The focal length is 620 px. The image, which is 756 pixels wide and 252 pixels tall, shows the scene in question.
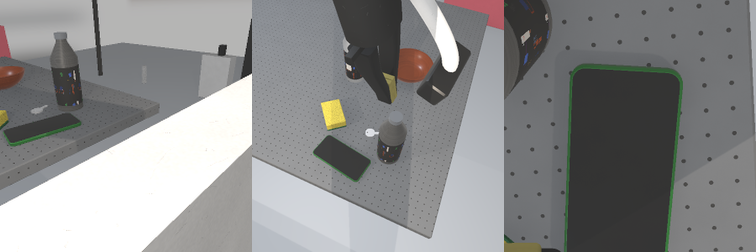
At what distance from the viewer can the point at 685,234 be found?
45.8 centimetres

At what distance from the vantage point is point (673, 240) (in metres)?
0.459

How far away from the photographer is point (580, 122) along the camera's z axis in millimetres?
425

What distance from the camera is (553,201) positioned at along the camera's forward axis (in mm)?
453

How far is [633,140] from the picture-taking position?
42.8cm

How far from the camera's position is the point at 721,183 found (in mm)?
444

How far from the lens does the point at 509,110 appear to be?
433 mm

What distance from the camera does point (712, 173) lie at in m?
0.442

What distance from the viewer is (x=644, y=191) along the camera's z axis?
439 mm
